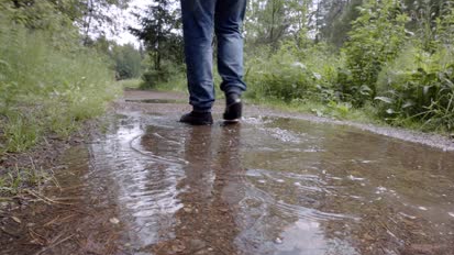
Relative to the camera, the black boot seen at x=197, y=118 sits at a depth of 6.5ft.
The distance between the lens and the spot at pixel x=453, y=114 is 7.4ft.
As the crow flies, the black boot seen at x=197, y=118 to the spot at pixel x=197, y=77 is 0.7ft.
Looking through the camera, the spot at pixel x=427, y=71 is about 8.0ft away.
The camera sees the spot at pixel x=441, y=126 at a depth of 7.4ft.
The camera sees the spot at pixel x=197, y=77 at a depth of 6.6ft.
